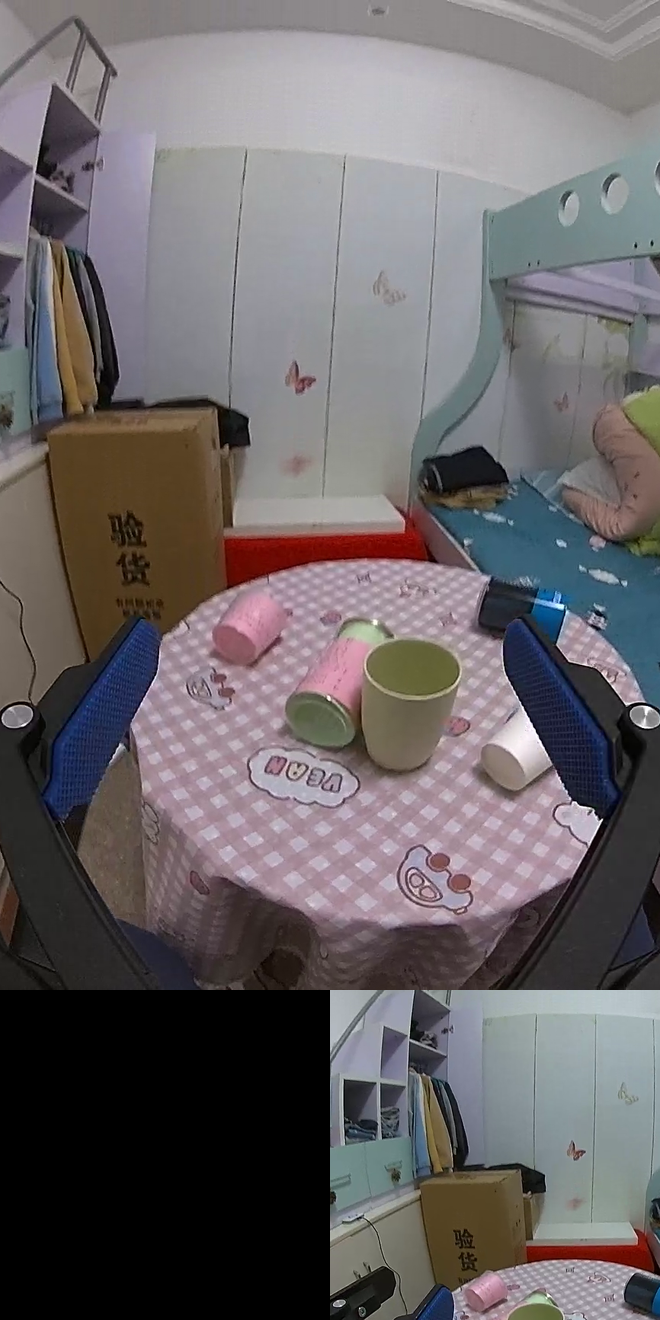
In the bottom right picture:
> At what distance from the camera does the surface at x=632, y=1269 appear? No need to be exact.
60 cm
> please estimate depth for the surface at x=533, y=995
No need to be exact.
185 cm
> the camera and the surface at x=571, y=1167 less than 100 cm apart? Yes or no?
no
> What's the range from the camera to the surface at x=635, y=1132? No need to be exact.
173 cm
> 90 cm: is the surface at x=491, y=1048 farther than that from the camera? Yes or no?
yes
